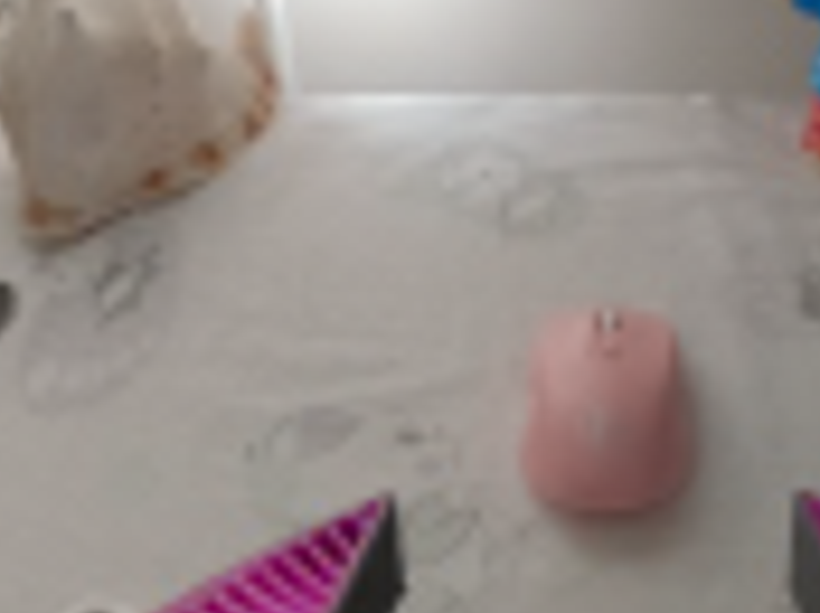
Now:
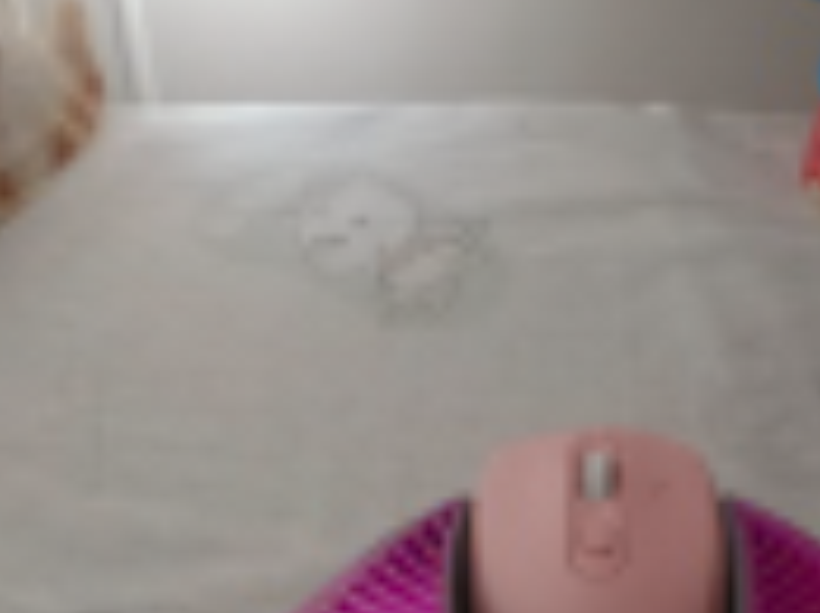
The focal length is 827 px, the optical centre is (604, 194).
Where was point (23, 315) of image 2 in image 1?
[242, 237]
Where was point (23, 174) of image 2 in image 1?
[224, 143]
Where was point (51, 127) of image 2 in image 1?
[243, 109]
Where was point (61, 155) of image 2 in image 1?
[250, 130]
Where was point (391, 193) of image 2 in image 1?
[505, 156]
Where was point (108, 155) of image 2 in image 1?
[287, 131]
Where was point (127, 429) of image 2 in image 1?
[331, 300]
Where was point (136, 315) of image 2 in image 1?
[330, 234]
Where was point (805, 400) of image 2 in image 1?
[781, 286]
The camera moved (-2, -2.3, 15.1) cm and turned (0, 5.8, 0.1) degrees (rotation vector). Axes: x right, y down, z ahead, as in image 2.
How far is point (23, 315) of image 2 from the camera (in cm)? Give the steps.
Match in image 1: (242, 237)
Lens distortion: too large to triangulate
Depth: about 26.0 cm
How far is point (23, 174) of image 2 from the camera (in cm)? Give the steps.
Match in image 1: (224, 143)
Lens distortion: too large to triangulate
Depth: about 32.1 cm
